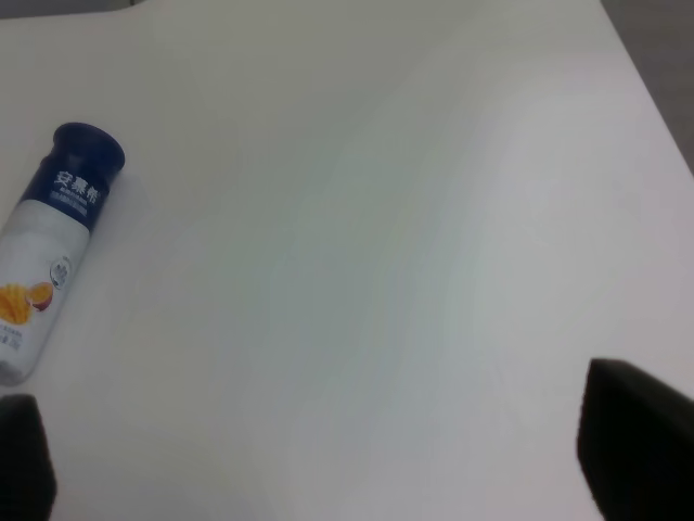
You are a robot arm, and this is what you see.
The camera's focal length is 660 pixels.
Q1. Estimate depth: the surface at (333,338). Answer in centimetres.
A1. Maybe 42.3 centimetres.

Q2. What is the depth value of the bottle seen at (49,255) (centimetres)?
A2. 40.9 centimetres from the camera.

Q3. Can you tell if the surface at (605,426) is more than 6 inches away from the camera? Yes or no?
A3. no

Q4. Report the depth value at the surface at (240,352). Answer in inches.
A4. It's roughly 16.4 inches from the lens.

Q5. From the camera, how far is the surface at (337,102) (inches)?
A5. 21.7 inches from the camera.

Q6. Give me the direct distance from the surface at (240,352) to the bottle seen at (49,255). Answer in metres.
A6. Just about 0.129 metres.

